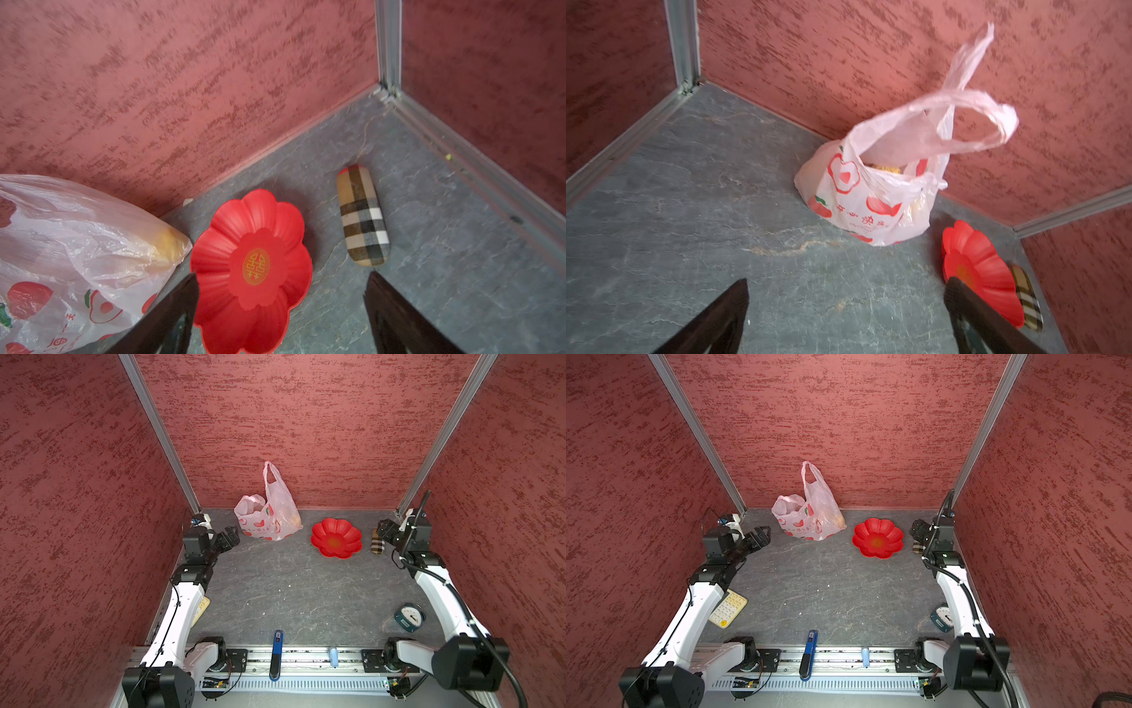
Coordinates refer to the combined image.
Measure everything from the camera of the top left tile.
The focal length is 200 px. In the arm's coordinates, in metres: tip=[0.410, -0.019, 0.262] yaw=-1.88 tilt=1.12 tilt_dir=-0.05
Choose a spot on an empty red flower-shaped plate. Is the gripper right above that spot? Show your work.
Empty red flower-shaped plate: pixel (254, 233)
Spot straight below the gripper: (364, 307)
Gap right in the image ≈ -0.198 m
Gap up in the image ≈ 0.129 m
Image right, in the arm's axes = (cos(yaw), sin(yaw)) = (cos(-1.88), sin(-1.88)) = (-0.304, -0.953)
Image up, in the arm's axes = (-sin(yaw), cos(yaw)) = (0.953, -0.304)
Move = gap right * image right + gap up * image up = -0.198 * (-0.304, -0.953) + 0.129 * (0.953, -0.304) = (0.183, 0.149) m
Goal = tip + move = (0.410, -0.019) + (0.183, 0.149) = (0.593, 0.130) m
Length of the move = sqrt(0.183^2 + 0.149^2) = 0.236 m
Lined up (within 0.02 m)? 0.236 >= 0.02, so no
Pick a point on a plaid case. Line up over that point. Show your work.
Plaid case: pixel (363, 214)
Spot straight below the gripper: (364, 307)
Gap right in the image ≈ 0.028 m
Gap up in the image ≈ 0.114 m
Image right, in the arm's axes = (cos(yaw), sin(yaw)) = (cos(-1.88), sin(-1.88)) = (-0.304, -0.953)
Image up, in the arm's axes = (-sin(yaw), cos(yaw)) = (0.953, -0.304)
Move = gap right * image right + gap up * image up = 0.028 * (-0.304, -0.953) + 0.114 * (0.953, -0.304) = (0.100, -0.061) m
Goal = tip + move = (0.410, -0.019) + (0.100, -0.061) = (0.510, -0.080) m
Length of the move = sqrt(0.100^2 + (-0.061)^2) = 0.117 m
Already lined up (within 0.02 m)? 0.117 >= 0.02, so no
